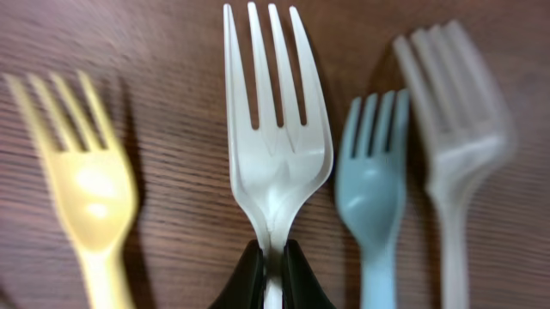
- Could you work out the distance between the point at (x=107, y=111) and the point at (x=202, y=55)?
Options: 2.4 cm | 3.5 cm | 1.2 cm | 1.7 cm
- 3.5 cm
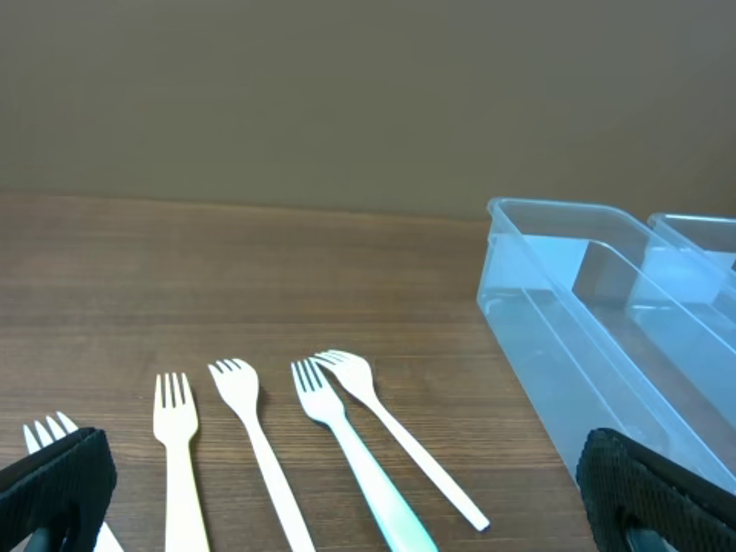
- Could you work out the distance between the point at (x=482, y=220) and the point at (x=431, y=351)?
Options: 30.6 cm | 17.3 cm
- 30.6 cm
